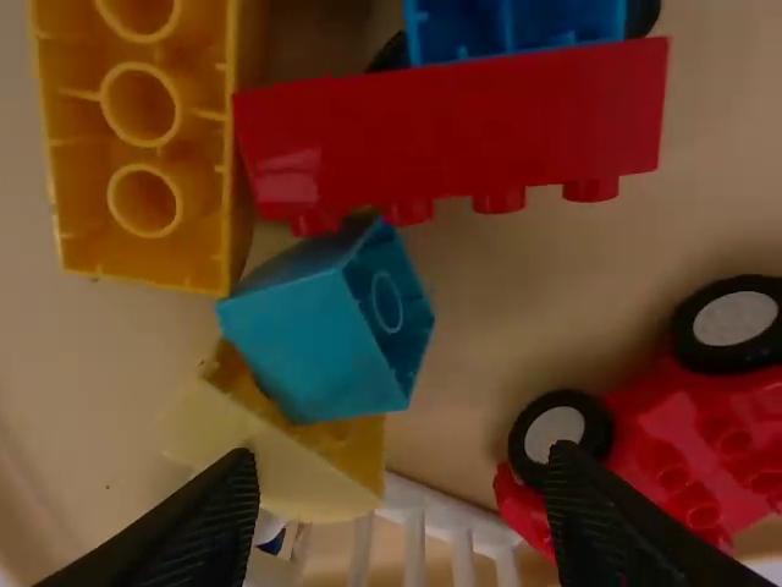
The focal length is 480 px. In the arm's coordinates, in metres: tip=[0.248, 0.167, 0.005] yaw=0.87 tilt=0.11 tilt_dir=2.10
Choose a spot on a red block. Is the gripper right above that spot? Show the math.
Red block: pixel (484, 129)
Spot straight below the gripper: (398, 377)
Offset right in the image: about 0.013 m
Offset up in the image: about 0.065 m
Image right, in the arm's axes = (cos(yaw), sin(yaw)) = (cos(0.87), sin(0.87)) = (0.645, 0.764)
Image up, in the arm's axes = (-sin(yaw), cos(yaw)) = (-0.764, 0.645)
Move = offset right * image right + offset up * image up = 0.013 * (0.645, 0.764) + 0.065 * (-0.764, 0.645) = (-0.041, 0.052) m
New position = tip + move = (0.248, 0.167) + (-0.041, 0.052) = (0.207, 0.219) m
Distance to move = sqrt((-0.041)^2 + 0.052^2) = 0.066 m
Lined up (within 0.02 m)? 0.066 >= 0.02, so no
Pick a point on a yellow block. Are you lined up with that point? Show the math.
Yellow block: pixel (321, 470)
Spot straight below the gripper: (398, 377)
Offset right in the image: about -0.017 m
Offset up in the image: about -0.001 m
Image right, in the arm's axes = (cos(yaw), sin(yaw)) = (cos(0.87), sin(0.87)) = (0.645, 0.764)
Image up, in the arm's axes = (-sin(yaw), cos(yaw)) = (-0.764, 0.645)
Move = offset right * image right + offset up * image up = -0.017 * (0.645, 0.764) + (-0.001) * (-0.764, 0.645) = (-0.010, -0.014) m
New position = tip + move = (0.248, 0.167) + (-0.010, -0.014) = (0.238, 0.153) m
Distance to move = sqrt((-0.010)^2 + (-0.014)^2) = 0.017 m
Lined up (within 0.02 m)? 0.017 < 0.02, so yes
